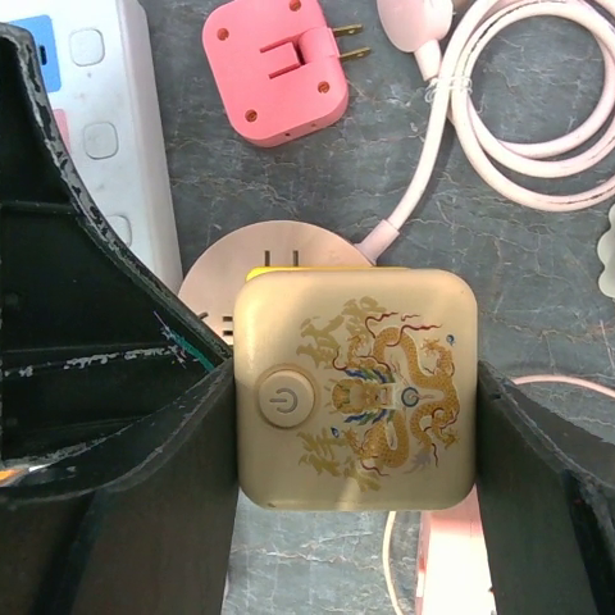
Which way, left or right in the camera's view, would the pink plug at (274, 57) move if kicked on the side turned away from the white power strip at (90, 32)?
left
To shove the white power strip toward the middle of the image, which side of it do you press on, right or left?
left
